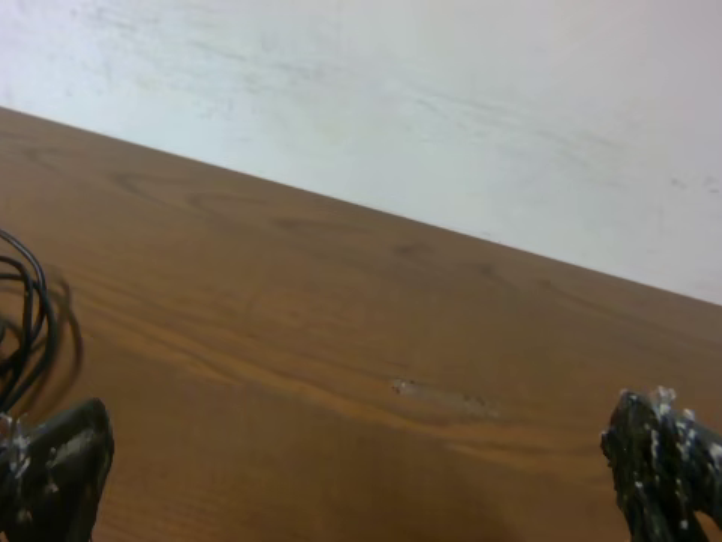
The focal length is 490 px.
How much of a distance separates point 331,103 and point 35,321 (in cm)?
38.6

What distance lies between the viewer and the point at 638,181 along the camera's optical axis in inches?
22.08

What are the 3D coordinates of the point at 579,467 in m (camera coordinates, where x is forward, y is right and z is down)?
(0.334, 0.149, 0.134)

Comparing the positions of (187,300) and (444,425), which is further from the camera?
(187,300)

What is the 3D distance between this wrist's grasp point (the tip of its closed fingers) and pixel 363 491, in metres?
0.209

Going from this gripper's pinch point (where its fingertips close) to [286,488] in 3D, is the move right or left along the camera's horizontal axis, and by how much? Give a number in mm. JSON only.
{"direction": "left", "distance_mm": 40}

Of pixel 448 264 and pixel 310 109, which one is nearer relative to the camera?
pixel 448 264

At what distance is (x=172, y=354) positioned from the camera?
33.8 cm

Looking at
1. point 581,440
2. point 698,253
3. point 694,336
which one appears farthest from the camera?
point 698,253

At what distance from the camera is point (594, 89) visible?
0.524m

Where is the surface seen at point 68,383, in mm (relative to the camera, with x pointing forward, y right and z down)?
(298, -182, 70)

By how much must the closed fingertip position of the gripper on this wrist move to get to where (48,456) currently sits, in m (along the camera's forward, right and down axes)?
(-0.019, -0.048, -0.005)

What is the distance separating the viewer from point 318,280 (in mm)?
459

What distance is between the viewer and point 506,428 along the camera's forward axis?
0.350 metres

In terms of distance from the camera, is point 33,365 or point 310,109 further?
point 310,109

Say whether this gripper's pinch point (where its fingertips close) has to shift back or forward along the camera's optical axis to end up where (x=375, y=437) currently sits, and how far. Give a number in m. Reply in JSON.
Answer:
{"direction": "forward", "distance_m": 0.222}

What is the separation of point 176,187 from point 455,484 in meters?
0.435

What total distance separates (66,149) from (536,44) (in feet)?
1.803

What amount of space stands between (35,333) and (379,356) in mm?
244

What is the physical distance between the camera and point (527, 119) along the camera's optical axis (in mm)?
549

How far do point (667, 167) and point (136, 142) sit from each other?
0.649 m

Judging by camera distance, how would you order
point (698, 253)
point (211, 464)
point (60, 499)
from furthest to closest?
1. point (698, 253)
2. point (211, 464)
3. point (60, 499)

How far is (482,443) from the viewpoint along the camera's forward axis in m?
0.332

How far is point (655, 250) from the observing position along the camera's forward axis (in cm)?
59.5

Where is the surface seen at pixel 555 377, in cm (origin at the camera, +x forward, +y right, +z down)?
(41.3, 16.4, 8.9)

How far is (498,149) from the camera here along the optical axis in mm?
569

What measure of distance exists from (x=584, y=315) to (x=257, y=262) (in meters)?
0.341
